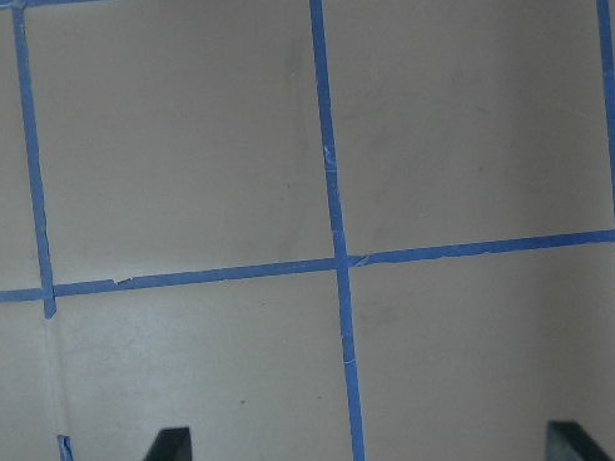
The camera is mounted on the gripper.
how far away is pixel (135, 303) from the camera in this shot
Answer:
48.8 cm
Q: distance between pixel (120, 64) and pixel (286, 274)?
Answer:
21.9 cm
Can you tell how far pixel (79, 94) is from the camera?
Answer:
47.9 cm
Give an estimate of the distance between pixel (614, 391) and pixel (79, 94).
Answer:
51.3 cm
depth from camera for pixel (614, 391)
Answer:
49.0 cm
